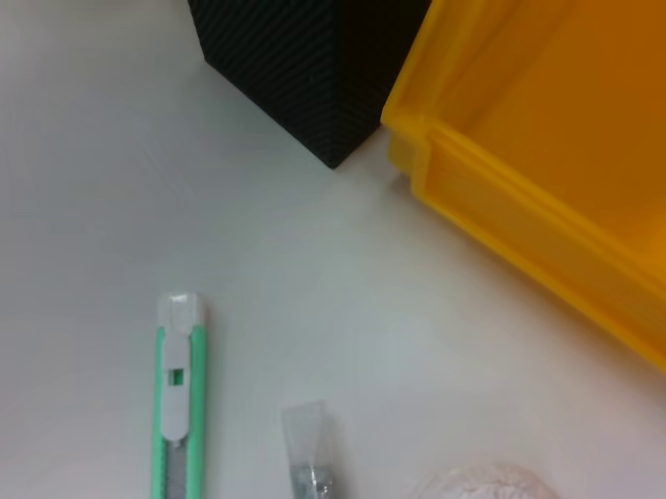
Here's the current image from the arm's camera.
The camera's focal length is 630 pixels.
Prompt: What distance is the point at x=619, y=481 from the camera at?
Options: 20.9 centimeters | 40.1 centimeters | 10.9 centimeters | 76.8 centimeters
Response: 20.9 centimeters

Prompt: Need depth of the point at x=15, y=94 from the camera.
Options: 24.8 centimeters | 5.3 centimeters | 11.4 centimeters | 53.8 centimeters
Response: 24.8 centimeters

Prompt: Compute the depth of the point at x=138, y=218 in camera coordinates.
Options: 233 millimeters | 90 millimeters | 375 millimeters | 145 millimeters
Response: 233 millimeters

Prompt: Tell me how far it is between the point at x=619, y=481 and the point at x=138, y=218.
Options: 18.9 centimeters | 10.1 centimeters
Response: 18.9 centimeters

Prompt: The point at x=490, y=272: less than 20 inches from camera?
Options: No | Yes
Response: Yes

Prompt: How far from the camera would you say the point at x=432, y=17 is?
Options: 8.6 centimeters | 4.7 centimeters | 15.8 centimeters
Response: 15.8 centimeters

